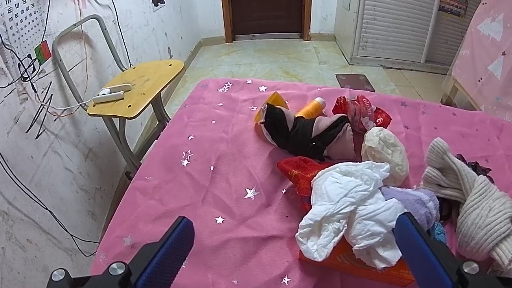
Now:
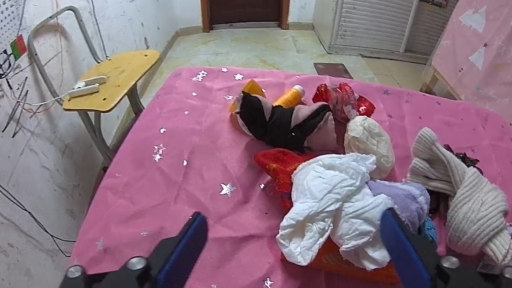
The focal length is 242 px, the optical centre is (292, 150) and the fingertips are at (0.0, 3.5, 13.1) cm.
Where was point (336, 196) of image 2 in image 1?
[351, 200]
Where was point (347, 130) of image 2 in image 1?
[364, 140]
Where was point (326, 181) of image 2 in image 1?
[343, 186]
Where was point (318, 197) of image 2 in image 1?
[335, 200]
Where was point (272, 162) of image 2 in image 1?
[294, 169]
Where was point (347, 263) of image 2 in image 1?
[360, 262]
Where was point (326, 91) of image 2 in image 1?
[345, 104]
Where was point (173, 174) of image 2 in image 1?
[201, 179]
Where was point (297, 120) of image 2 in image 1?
[318, 130]
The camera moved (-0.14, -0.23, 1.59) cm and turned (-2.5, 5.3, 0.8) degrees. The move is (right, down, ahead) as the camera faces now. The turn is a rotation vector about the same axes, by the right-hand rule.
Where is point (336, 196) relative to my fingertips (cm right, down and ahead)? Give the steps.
In image 1: (351, 200)
Lens distortion: small
Corrected for the turn = (351, 200) rotated by (2.5, -5.3, -0.8) degrees = (328, 188)
Disparity in x = 328 - 336 = -8 px, too small to triangulate
Estimated depth: about 13.7 cm
Right of the camera = (x - centre x) * depth / focal length = (336 - 292) * 13.7 / 242 = 2.5 cm
Down from the camera = (y - centre y) * depth / focal length = (196 - 150) * 13.7 / 242 = 2.6 cm
From the fingertips = (right, down, depth) - fingertips = (2.5, 2.6, 13.7) - (0.0, 3.5, 13.1) = (2.5, -0.9, 0.6) cm
Would closing now pinch that exact spot? maybe
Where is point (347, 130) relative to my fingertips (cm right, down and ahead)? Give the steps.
In image 1: (364, 140)
Lens distortion: small
Corrected for the turn = (364, 140) rotated by (2.5, -5.3, -0.8) degrees = (340, 129)
Disparity in x = 340 - 347 = -7 px, too small to triangulate
Estimated depth: about 20.4 cm
Right of the camera = (x - centre x) * depth / focal length = (347 - 292) * 20.4 / 242 = 4.6 cm
Down from the camera = (y - centre y) * depth / focal length = (130 - 150) * 20.4 / 242 = -1.7 cm
From the fingertips = (right, down, depth) - fingertips = (4.6, -1.7, 20.4) - (0.0, 3.5, 13.1) = (4.6, -5.2, 7.3) cm
Would closing now pinch that exact spot? no
